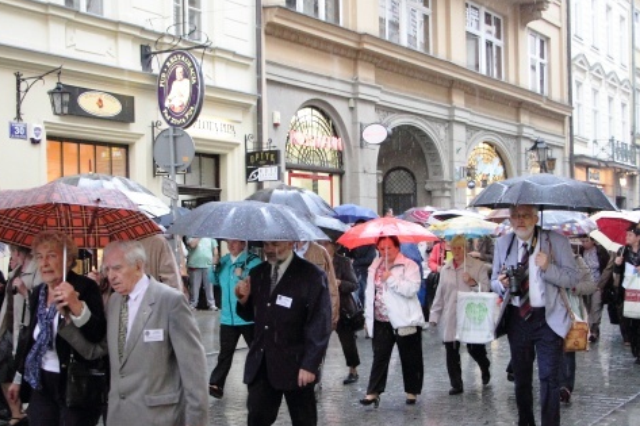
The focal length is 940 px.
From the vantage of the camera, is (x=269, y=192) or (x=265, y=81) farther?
(x=265, y=81)

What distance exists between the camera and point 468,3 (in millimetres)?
27948

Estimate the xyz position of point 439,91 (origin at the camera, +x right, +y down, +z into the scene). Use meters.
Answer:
(3.25, -3.33, 25.84)

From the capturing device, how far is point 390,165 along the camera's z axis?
2681cm

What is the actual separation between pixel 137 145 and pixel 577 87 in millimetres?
24229

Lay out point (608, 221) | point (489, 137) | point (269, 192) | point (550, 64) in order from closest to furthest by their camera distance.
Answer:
point (269, 192)
point (608, 221)
point (489, 137)
point (550, 64)

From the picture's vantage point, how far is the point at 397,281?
9261mm

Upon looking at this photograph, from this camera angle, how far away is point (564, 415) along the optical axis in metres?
8.73

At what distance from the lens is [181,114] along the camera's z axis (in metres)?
15.8

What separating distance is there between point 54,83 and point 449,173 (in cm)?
1376

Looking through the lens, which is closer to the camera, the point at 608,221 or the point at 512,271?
the point at 512,271

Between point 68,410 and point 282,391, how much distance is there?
1.64 metres

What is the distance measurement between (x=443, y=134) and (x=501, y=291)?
1914 cm

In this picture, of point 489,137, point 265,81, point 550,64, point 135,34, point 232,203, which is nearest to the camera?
point 232,203

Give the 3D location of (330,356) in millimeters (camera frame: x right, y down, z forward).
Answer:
(151, 1999, 13079)

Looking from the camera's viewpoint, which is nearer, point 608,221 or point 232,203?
point 232,203

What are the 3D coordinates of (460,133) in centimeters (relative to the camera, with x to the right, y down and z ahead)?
(398, -225, 2670)

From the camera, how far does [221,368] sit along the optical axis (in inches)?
381

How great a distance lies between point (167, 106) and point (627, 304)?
8.20 metres

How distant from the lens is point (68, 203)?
5029 mm

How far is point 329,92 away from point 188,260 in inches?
209

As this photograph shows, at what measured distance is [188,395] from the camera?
4787mm

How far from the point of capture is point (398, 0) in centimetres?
2430
